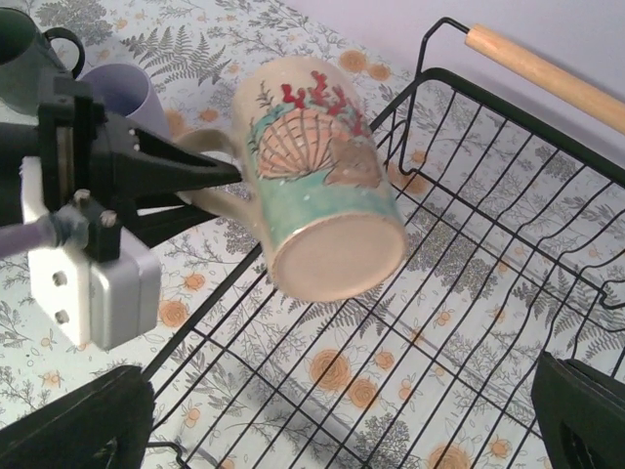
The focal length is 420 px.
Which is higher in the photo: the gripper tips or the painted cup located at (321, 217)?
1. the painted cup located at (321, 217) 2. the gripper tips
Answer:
1.
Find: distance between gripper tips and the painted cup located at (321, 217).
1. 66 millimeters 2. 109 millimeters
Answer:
2.
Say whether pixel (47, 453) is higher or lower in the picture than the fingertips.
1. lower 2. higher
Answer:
1.
